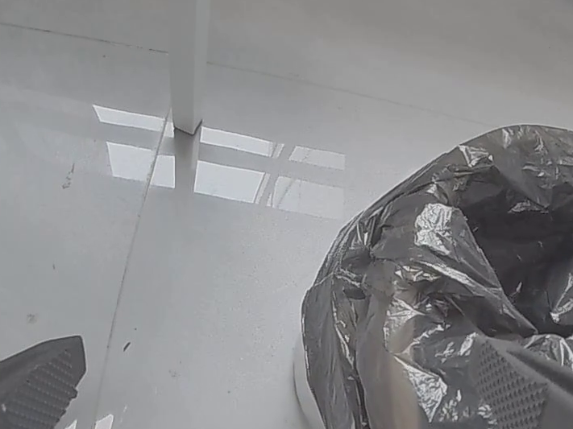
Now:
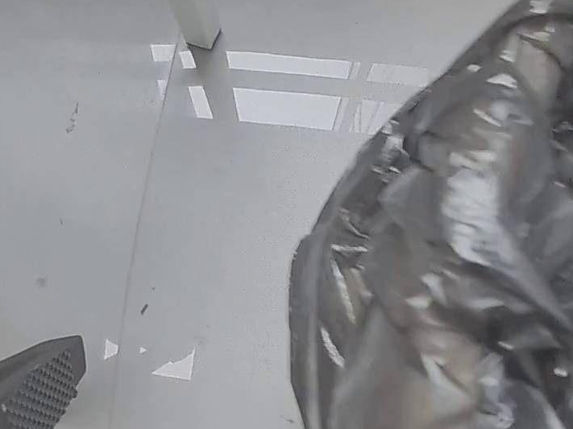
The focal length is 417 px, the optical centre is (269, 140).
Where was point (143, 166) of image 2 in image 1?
[131, 225]
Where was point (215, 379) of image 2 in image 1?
[186, 407]
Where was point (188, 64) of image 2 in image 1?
[168, 141]
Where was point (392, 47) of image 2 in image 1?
[336, 148]
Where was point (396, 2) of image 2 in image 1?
[341, 112]
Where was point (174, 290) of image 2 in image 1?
[154, 331]
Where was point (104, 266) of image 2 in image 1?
[92, 307]
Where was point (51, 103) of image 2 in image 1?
[49, 160]
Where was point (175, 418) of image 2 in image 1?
out of view
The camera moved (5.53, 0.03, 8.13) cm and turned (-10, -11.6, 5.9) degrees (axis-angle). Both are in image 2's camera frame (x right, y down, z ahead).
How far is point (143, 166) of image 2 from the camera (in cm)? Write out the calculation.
Match in image 1: (131, 225)
Lens distortion: too large to triangulate
Estimated depth ≈ 32.4 cm
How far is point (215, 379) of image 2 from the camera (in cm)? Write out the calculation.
Match in image 1: (186, 407)
Lens distortion: too large to triangulate
Estimated depth ≈ 26.6 cm
